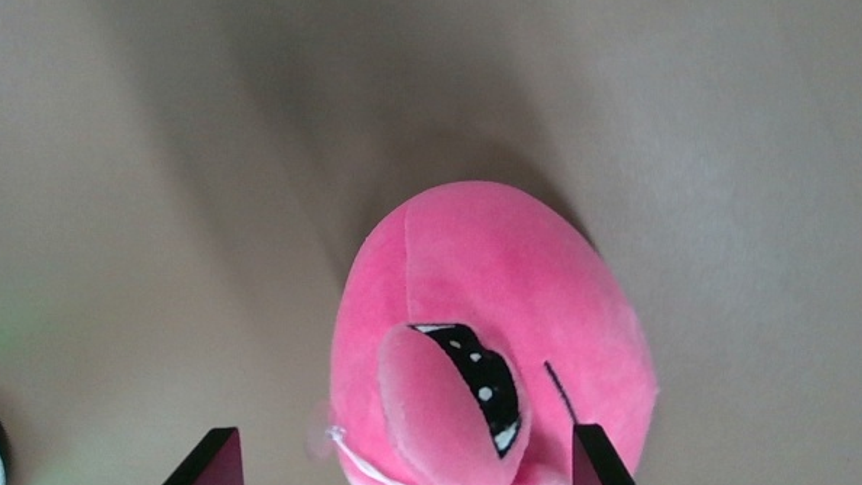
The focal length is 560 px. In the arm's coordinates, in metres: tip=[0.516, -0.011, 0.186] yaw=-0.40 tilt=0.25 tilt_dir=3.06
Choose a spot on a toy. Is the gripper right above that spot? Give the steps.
Toy: at (488, 333)
Spot straight below the gripper: (408, 432)
Gap right in the picture ≈ 0.015 m
Gap up in the picture ≈ 0.011 m
Picture right, in the arm's axes = (cos(yaw), sin(yaw)) = (cos(-0.40), sin(-0.40)) = (0.921, -0.389)
Picture up, in the arm's axes = (-sin(yaw), cos(yaw)) = (0.389, 0.921)
Move = gap right × picture right + gap up × picture up = 0.015 × (0.921, -0.389) + 0.011 × (0.389, 0.921) = (0.018, 0.004) m
New position = tip + move = (0.516, -0.011) + (0.018, 0.004) = (0.534, -0.007) m
Distance to move = √(0.018² + 0.004²) = 0.018 m
Lined up (within 0.02 m)? 0.018 < 0.02, so yes
